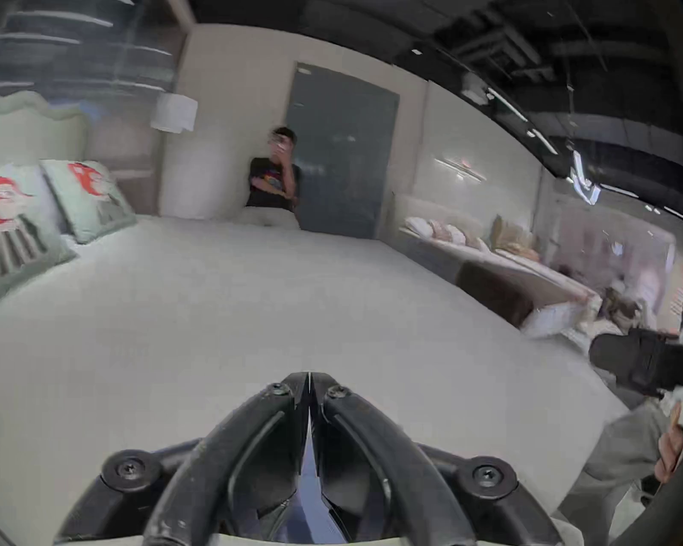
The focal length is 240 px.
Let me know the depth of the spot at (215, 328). The depth is 0.38 meters.
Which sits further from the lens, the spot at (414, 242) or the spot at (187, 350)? I think the spot at (414, 242).
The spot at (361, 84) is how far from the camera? Approximately 2.52 meters.
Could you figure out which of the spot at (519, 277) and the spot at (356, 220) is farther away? The spot at (356, 220) lies farther out.
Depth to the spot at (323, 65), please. Approximately 2.29 meters.
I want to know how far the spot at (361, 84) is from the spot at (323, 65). Around 0.55 meters.
